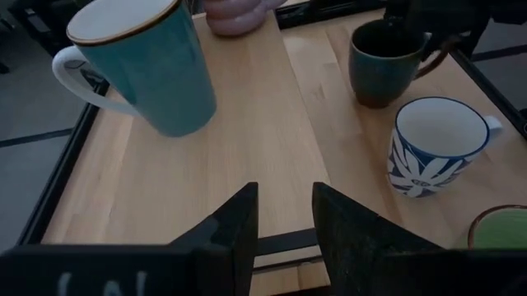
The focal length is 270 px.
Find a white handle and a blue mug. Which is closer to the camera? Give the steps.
White handle: at (492, 122), depth ≈ 27.9 cm
Blue mug: at (132, 36), depth ≈ 18.0 cm
Comparison: 18.0 < 27.9
Answer: blue mug
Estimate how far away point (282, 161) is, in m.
0.233
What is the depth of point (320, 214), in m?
0.094
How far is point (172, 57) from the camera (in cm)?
20.8
